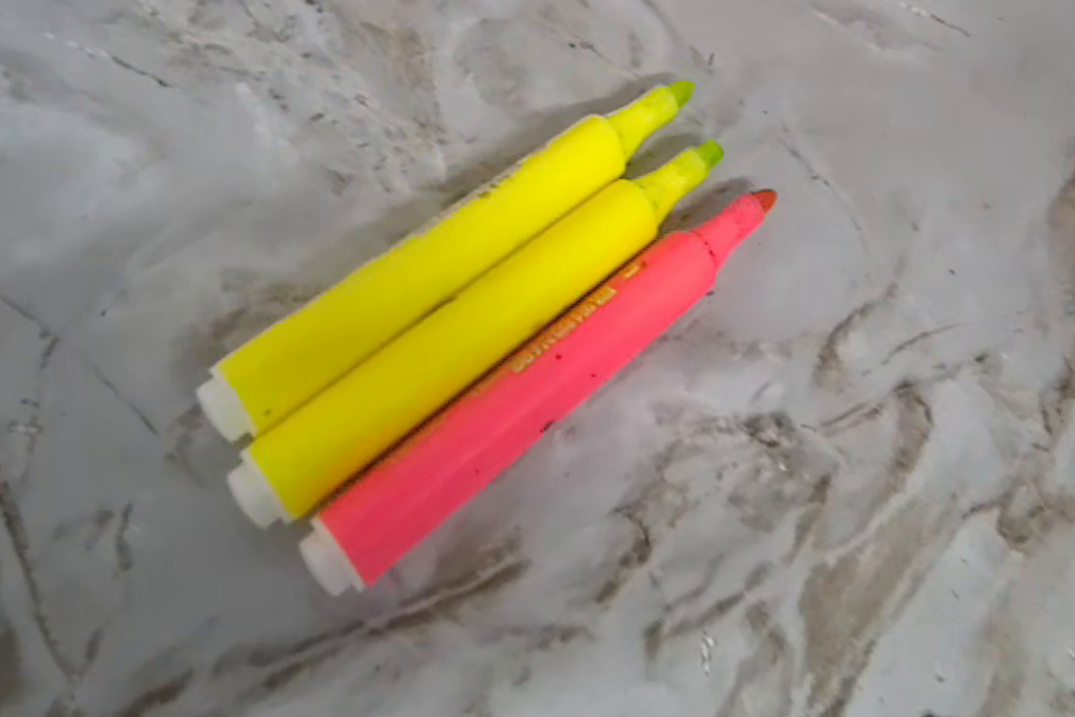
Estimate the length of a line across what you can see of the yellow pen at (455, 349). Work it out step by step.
Real size ≈ 12.1 cm
Edge pixels: (241, 505), (722, 156)
Size in pixels = √((722 - 241)² + (505 - 156)²) = 594 px
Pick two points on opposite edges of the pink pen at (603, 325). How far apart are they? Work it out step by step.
Real size ≈ 11.8 cm
Edge pixels: (314, 574), (760, 191)
Size in pixels = √((760 - 314)² + (574 - 191)²) = 588 px
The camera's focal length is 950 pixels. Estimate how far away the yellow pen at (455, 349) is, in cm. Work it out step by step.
Distance from the camera = focal length × real size / size in pixels = 950 × 12.1 / 594 = 19.4 cm
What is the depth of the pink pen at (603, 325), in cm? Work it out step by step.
Distance from the camera = focal length × real size / size in pixels = 950 × 11.8 / 588 = 19.1 cm
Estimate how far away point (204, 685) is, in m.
0.17
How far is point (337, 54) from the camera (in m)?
0.21
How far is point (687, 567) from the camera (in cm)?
19.6
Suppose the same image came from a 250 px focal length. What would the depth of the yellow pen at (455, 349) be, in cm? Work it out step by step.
Distance from the camera = focal length × real size / size in pixels = 250 × 12.1 / 594 = 5.1 cm
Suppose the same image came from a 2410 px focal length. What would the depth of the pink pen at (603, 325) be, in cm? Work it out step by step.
Distance from the camera = focal length × real size / size in pixels = 2410 × 11.8 / 588 = 48.4 cm
